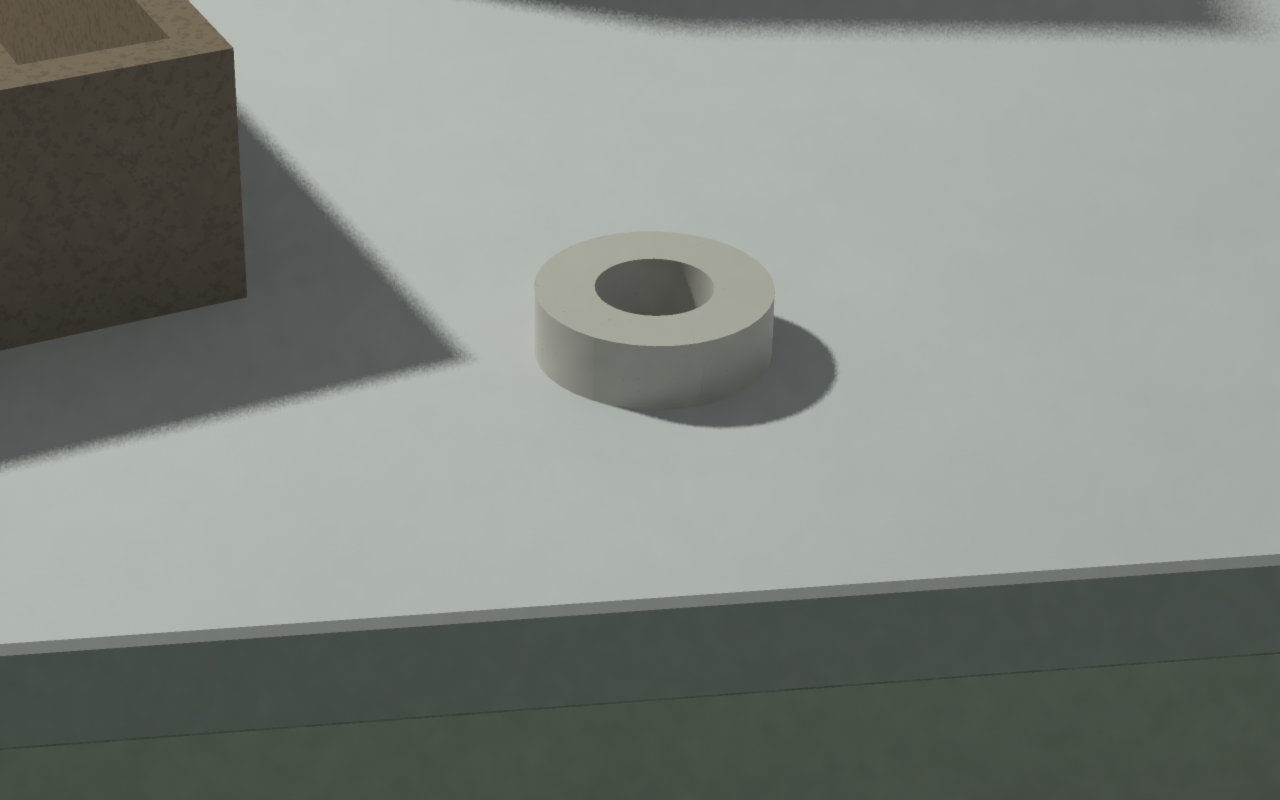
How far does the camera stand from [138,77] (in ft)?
2.60

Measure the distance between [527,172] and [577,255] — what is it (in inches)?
3.63

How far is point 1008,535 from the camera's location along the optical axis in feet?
2.43

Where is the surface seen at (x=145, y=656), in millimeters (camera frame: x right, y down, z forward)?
(-114, 59, 700)

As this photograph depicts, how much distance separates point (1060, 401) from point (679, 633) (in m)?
0.14

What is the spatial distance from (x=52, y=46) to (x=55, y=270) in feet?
0.44

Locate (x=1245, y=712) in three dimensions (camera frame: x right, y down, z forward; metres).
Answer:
(0.381, 0.197, 1.906)

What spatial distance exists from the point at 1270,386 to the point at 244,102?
33.6 centimetres

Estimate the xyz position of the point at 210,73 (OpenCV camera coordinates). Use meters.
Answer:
(-0.113, -0.086, 0.801)

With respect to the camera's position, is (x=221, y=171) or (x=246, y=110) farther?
(x=246, y=110)

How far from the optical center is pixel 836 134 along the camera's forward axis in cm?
93.5

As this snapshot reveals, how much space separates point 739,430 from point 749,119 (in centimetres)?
18.8

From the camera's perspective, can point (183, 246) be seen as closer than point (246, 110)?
Yes

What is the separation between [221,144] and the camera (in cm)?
81.2

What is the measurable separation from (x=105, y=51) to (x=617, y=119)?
0.20 metres

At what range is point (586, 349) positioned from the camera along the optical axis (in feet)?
2.58

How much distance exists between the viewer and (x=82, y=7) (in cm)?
87.7

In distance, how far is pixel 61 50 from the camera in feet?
2.98

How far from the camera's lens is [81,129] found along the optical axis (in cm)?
79.1

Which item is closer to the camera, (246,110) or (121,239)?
(121,239)

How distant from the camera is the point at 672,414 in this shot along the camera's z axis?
2.586 feet
